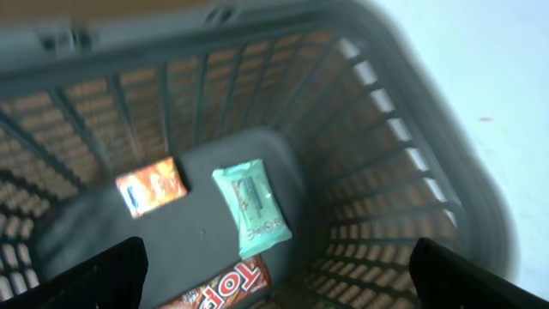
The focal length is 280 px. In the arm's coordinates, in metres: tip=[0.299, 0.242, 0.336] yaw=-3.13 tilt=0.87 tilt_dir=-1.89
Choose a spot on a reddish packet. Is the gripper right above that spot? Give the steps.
Reddish packet: at (243, 279)
Where the gripper would land: (190, 255)
Offset right in the image ~ 0.071 m
Offset up in the image ~ -0.029 m
Image right, in the arm's axes = (cos(yaw), sin(yaw)) = (cos(-3.13), sin(-3.13)) = (-1.000, -0.012)
Image up, in the arm's axes = (-sin(yaw), cos(yaw)) = (0.012, -1.000)
Move = offset right * image right + offset up * image up = 0.071 * (-1.000, -0.012) + (-0.029) * (0.012, -1.000) = (-0.071, 0.028) m
New position = tip + move = (0.299, 0.242) + (-0.071, 0.028) = (0.228, 0.270) m
Distance to move = sqrt((-0.071)**2 + 0.028**2) = 0.076 m
Lined up (within 0.02 m)? 0.076 >= 0.02, so no
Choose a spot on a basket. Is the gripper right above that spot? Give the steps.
Basket: at (279, 81)
Where the gripper would land: (190, 255)
Offset right in the image ~ 0.074 m
Offset up in the image ~ 0.207 m
Image right, in the arm's axes = (cos(yaw), sin(yaw)) = (cos(-3.13), sin(-3.13)) = (-1.000, -0.012)
Image up, in the arm's axes = (-sin(yaw), cos(yaw)) = (0.012, -1.000)
Move = offset right * image right + offset up * image up = 0.074 * (-1.000, -0.012) + 0.207 * (0.012, -1.000) = (-0.072, -0.208) m
New position = tip + move = (0.299, 0.242) + (-0.072, -0.208) = (0.227, 0.034) m
Distance to move = sqrt((-0.072)**2 + (-0.208)**2) = 0.220 m
Lined up (within 0.02 m)? 0.220 >= 0.02, so no
